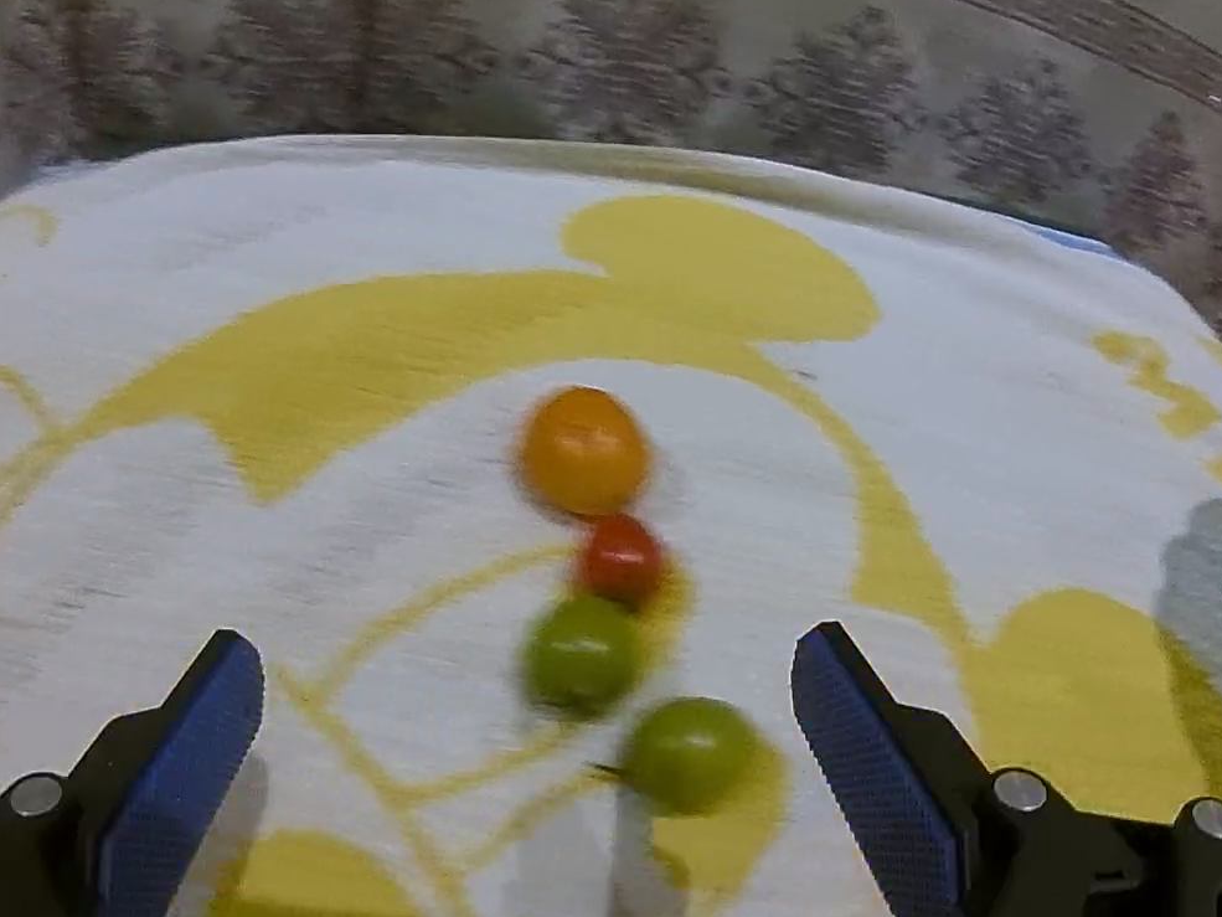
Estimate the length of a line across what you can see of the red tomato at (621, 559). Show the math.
Real size: about 2.3 cm
Edges: (581, 548), (663, 572)
Apparent size = sqrt((663 - 581)^2 + (572 - 548)^2) = 85 px
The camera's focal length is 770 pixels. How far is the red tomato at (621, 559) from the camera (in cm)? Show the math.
Distance = focal length * real size / apparent size = 770 * 2.3 / 85 = 20.8 cm
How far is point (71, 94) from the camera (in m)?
0.421
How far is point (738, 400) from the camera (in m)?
0.276
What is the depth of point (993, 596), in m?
0.218
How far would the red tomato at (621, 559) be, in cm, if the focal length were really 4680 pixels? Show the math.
Distance = focal length * real size / apparent size = 4680 * 2.3 / 85 = 126.6 cm
